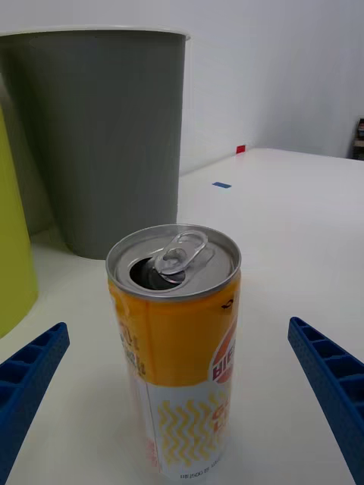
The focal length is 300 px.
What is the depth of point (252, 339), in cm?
24.8
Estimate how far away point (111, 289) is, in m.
0.11
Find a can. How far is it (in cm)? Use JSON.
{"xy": [177, 345], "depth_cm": 10.4}
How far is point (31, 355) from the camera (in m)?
0.13
